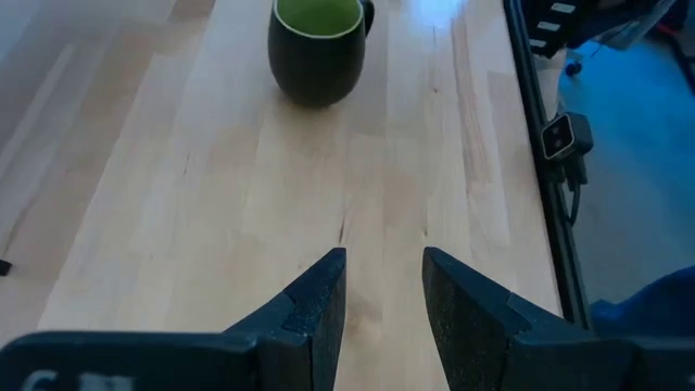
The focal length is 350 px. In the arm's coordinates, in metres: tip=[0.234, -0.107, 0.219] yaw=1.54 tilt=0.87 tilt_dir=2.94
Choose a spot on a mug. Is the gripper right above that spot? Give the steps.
Mug: at (341, 17)
Going straight down, the gripper lands at: (312, 344)
Gap right in the picture ≈ 0.004 m
Gap up in the picture ≈ 0.296 m
Picture right, in the arm's axes = (cos(yaw), sin(yaw)) = (cos(1.54), sin(1.54)) = (0.031, 1.000)
Picture up, in the arm's axes = (-sin(yaw), cos(yaw)) = (-1.000, 0.031)
Move = gap right × picture right + gap up × picture up = 0.004 × (0.031, 1.000) + 0.296 × (-1.000, 0.031) = (-0.296, 0.013) m
New position = tip + move = (0.234, -0.107) + (-0.296, 0.013) = (-0.062, -0.094) m
Distance to move = √((-0.296)² + 0.013²) = 0.296 m
Lined up (within 0.02 m)? 0.296 ≥ 0.02, so no
